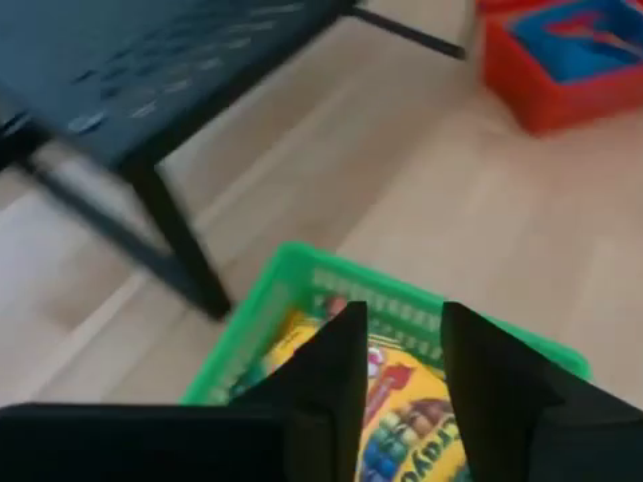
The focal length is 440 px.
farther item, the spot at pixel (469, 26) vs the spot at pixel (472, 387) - The spot at pixel (469, 26).
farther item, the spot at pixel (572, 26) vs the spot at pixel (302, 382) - The spot at pixel (572, 26).
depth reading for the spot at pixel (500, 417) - 3 inches.
